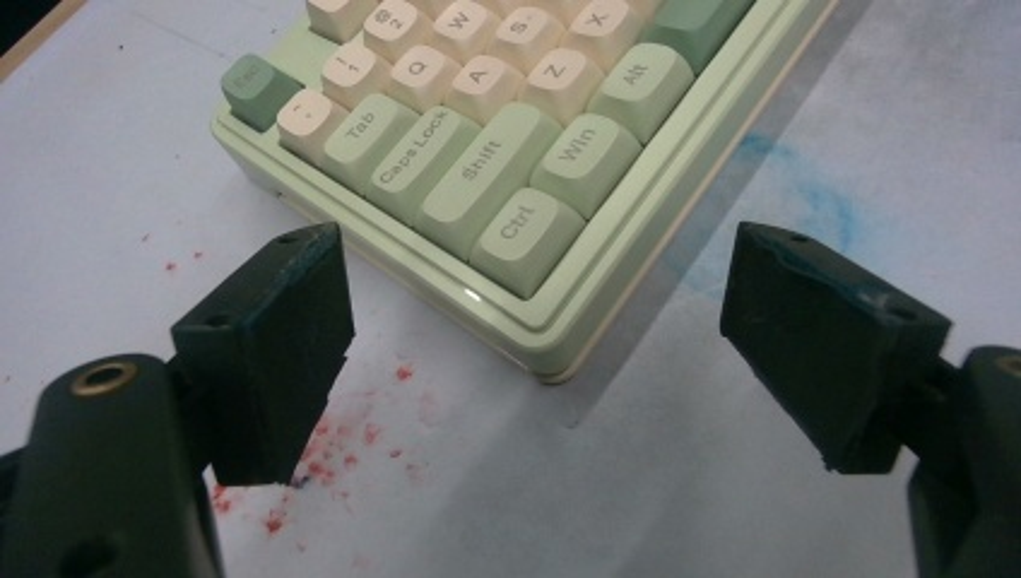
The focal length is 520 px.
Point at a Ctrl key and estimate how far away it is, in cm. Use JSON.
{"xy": [526, 239], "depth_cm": 11.3}
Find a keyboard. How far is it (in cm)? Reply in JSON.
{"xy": [509, 133], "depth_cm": 12.6}
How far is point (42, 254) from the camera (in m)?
0.215
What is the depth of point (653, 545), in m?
0.107
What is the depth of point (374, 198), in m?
0.135
